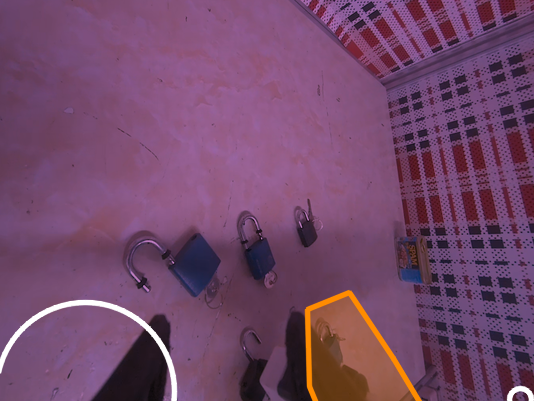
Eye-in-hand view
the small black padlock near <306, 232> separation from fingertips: 13 inches
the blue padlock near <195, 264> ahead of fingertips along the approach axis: 5 inches
